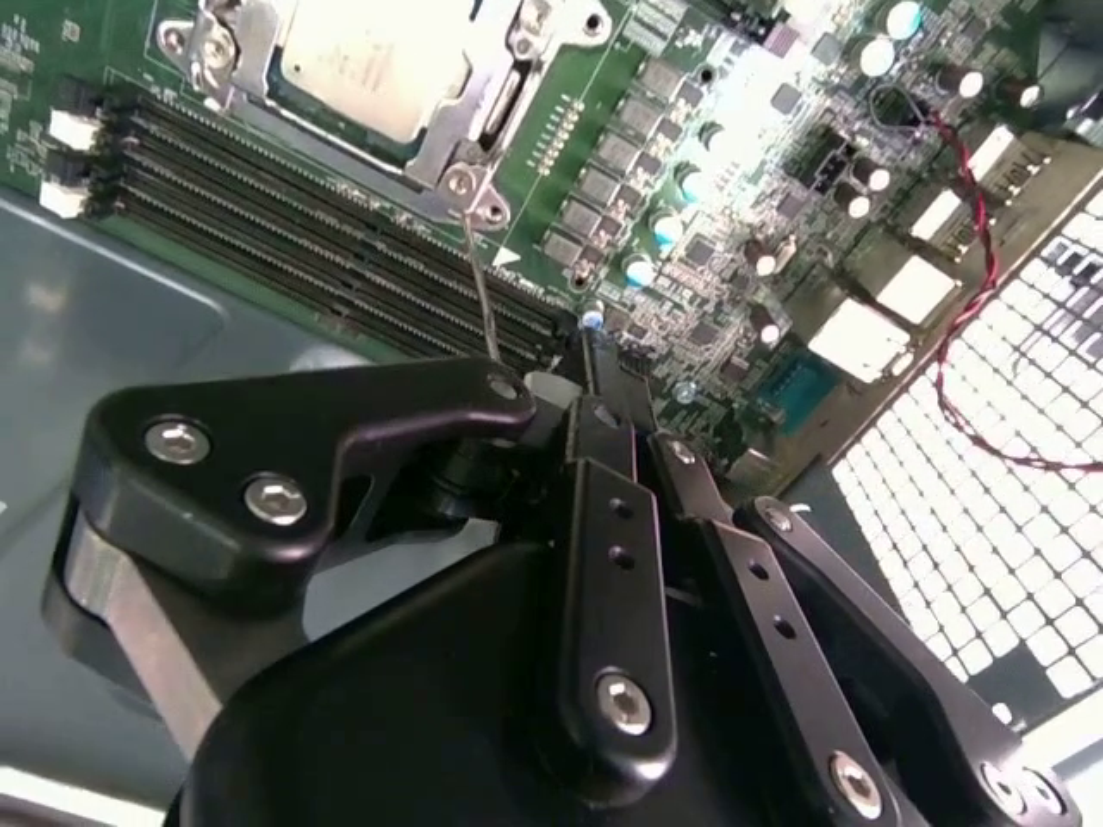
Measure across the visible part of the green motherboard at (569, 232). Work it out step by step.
Physical span ≈ 24.9 cm
Opposite edges: (105, 232), (959, 232)
Span in pixels = 959 − 105 = 854 px
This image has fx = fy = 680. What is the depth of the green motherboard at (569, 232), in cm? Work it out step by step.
Depth = focal length × physical span ÷ span in pixels = 680 × 24.9 ÷ 854 = 19.8 cm
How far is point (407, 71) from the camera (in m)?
0.17
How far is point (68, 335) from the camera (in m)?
0.21
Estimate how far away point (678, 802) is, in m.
0.06
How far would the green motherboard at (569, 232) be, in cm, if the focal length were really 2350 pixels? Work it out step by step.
Depth = focal length × physical span ÷ span in pixels = 2350 × 24.9 ÷ 854 = 68.5 cm
